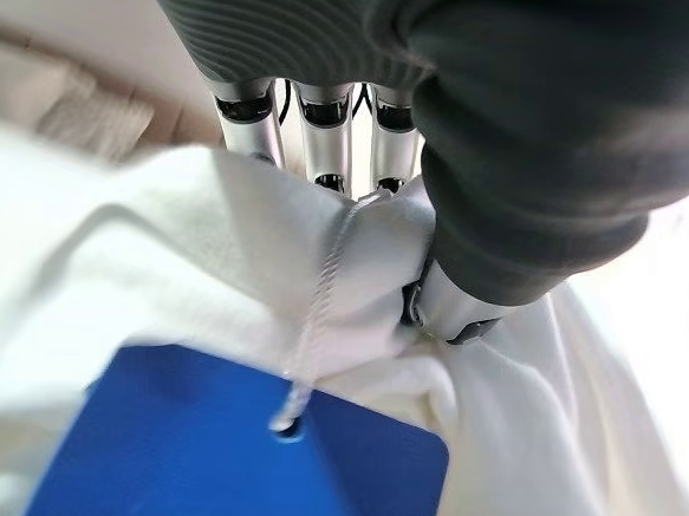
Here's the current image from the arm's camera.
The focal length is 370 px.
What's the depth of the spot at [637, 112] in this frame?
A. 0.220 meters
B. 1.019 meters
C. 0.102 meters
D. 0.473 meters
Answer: C
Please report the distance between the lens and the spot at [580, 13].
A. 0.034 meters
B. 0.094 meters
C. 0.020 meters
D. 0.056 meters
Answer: B
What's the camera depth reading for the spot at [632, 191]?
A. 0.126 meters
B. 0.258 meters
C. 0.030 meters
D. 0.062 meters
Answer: A
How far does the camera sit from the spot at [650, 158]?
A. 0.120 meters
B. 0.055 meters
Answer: A
